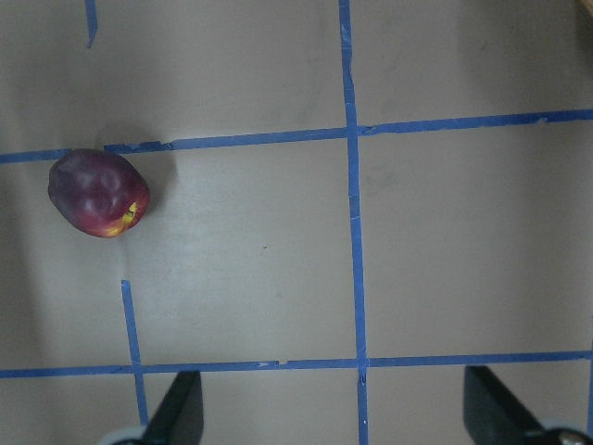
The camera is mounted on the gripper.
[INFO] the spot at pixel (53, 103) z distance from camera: 0.43m
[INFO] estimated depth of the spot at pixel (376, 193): 0.42m
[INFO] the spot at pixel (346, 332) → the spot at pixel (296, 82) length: 0.26m
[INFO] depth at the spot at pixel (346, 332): 0.45m
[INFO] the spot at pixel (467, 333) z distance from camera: 0.44m
